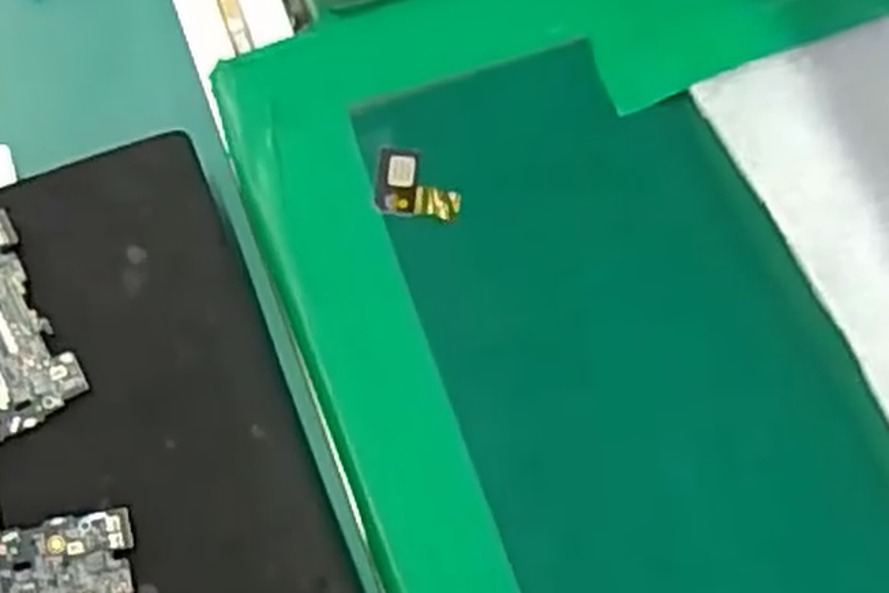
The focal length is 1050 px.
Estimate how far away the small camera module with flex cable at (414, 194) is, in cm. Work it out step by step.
Opposite edges: (376, 196), (461, 196)
Physical span ≈ 3.0 cm
Span in pixels = 461 − 376 = 85 px
Distance from the camera = focal length × physical span ÷ span in pixels = 1050 × 3.0 ÷ 85 = 37.1 cm
